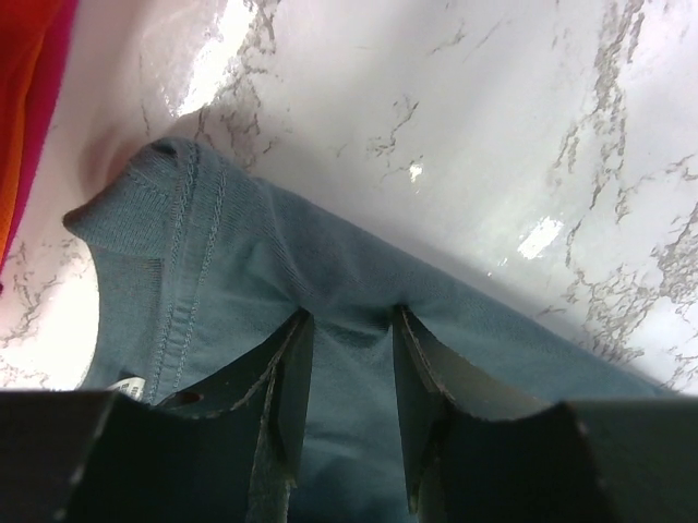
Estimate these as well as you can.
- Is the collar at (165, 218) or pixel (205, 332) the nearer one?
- the collar at (165, 218)
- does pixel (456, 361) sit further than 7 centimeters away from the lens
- yep
